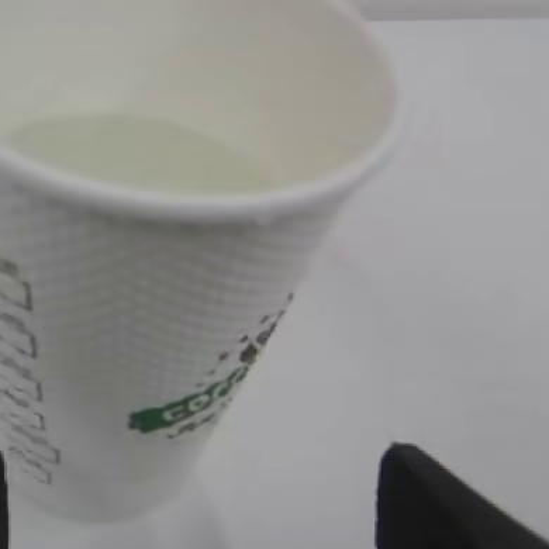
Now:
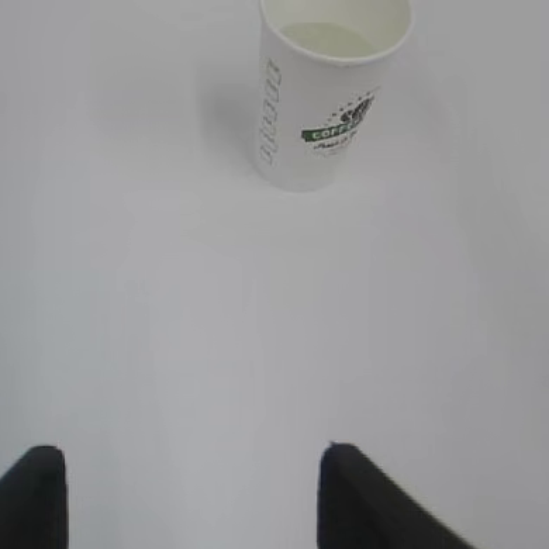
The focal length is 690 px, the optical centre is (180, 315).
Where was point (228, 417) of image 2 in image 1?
out of view
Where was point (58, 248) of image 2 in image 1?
out of view
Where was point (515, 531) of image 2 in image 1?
out of view
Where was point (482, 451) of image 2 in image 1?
out of view
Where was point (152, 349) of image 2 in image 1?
out of view
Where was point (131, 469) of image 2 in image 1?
out of view
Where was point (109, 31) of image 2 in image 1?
out of view
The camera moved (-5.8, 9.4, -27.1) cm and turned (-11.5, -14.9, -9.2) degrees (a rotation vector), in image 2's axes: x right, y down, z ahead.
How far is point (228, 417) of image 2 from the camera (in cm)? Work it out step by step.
Match in image 1: out of view, so can't triangulate
Depth ~ 37.5 cm
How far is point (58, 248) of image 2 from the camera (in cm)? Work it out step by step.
Match in image 1: out of view, so can't triangulate
Depth ~ 42.9 cm
